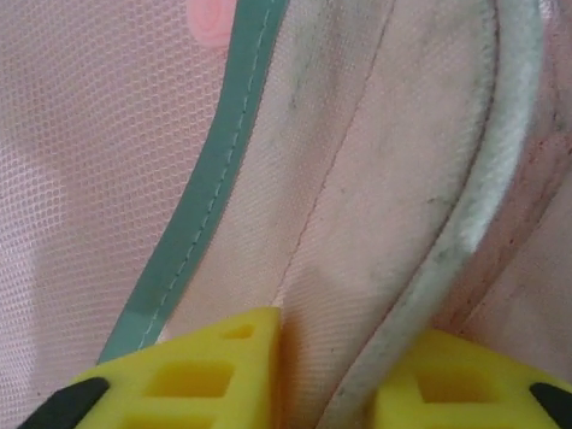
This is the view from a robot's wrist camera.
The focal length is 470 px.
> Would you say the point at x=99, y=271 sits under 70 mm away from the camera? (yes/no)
No
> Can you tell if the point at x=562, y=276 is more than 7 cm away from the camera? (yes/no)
Yes
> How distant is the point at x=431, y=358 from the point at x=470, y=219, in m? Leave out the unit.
0.022
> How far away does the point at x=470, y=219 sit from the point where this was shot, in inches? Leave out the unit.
2.6
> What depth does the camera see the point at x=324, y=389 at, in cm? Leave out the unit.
7.4
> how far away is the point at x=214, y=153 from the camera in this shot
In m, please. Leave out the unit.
0.122
